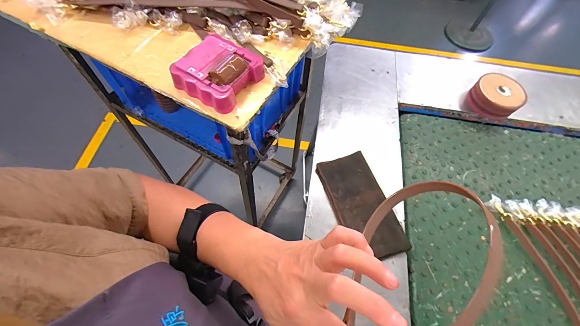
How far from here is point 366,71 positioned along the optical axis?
769 mm

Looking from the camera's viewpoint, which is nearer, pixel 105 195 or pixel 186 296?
pixel 186 296

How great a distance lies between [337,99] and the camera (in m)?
0.716

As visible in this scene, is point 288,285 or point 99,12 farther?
point 99,12

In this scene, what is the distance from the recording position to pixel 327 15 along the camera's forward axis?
49.2 cm

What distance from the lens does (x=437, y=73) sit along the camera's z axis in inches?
31.37

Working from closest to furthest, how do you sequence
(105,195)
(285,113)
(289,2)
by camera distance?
(105,195), (289,2), (285,113)

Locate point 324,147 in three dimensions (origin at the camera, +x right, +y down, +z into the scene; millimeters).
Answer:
(89, -40, 668)

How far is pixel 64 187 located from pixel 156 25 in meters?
0.347

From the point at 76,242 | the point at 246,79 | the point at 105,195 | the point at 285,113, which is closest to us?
the point at 76,242

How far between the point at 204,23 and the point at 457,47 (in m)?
2.252

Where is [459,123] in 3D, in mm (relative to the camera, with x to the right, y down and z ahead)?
(463, -107, 718)

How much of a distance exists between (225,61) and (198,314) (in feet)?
1.105

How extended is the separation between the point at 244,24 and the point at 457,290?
64.4 centimetres

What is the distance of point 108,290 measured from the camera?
0.616ft

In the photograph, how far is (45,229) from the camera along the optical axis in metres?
0.199

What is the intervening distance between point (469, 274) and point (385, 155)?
0.302 m

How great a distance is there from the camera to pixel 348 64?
77.4cm

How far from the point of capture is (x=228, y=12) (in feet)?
1.585

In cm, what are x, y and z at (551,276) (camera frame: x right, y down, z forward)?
(53.8, 23.5, 54.2)

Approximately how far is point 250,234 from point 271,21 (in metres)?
0.396

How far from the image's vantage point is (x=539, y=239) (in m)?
0.573

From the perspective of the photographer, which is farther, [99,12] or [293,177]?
[293,177]
